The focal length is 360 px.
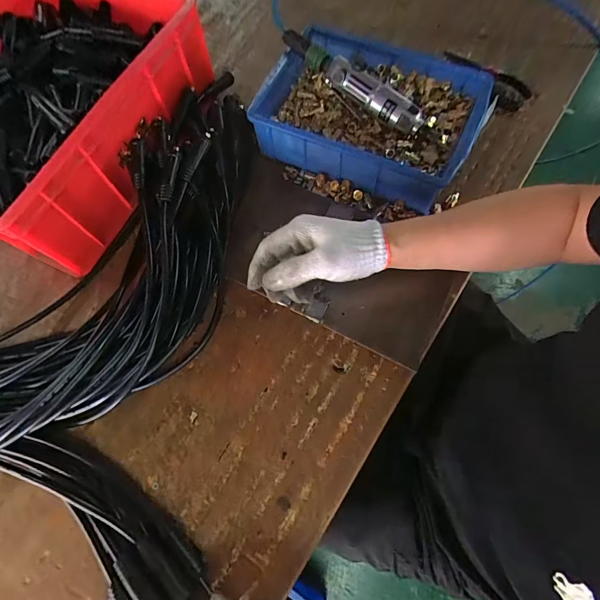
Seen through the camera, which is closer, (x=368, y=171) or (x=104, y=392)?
(x=104, y=392)

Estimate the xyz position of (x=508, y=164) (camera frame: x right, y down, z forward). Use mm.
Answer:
(319, -207, 546)

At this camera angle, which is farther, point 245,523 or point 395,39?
point 395,39

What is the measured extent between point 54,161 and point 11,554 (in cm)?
44.6

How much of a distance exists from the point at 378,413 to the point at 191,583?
0.263 metres

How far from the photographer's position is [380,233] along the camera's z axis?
37.2 centimetres

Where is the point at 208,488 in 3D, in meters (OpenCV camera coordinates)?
(-0.106, 0.218, 0.412)

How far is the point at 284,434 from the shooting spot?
0.428 m

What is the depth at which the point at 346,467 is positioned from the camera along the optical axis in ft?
1.356

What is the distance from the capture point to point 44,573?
0.390 meters

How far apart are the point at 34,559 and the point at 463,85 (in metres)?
0.792

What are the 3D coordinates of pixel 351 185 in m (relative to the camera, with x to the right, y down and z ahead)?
(0.076, -0.168, 0.524)

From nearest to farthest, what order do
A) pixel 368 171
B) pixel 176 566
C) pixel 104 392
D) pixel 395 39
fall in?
pixel 176 566 < pixel 104 392 < pixel 368 171 < pixel 395 39

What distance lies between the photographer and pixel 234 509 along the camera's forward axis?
40.3 centimetres

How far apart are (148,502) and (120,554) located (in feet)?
0.174

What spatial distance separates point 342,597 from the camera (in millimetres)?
980

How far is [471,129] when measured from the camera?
490 millimetres

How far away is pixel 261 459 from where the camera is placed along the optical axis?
41.8 cm

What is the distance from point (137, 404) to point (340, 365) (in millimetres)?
261

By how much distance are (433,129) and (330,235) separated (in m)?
0.256

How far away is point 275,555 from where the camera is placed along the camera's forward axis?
0.385 metres

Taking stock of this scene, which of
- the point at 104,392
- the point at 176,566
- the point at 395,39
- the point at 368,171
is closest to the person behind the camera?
the point at 176,566
